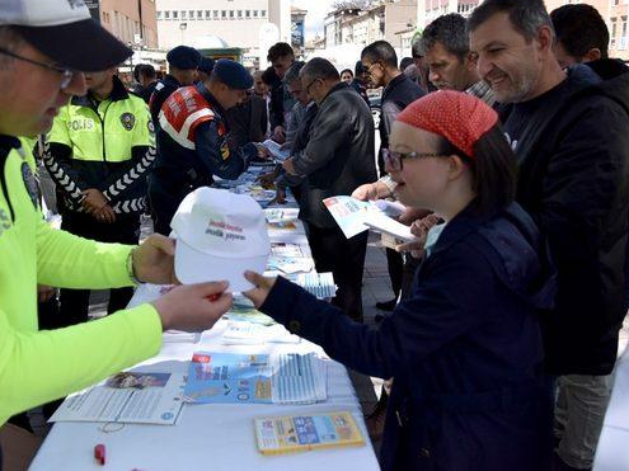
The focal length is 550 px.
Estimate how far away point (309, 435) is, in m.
1.39
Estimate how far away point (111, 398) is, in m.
1.54
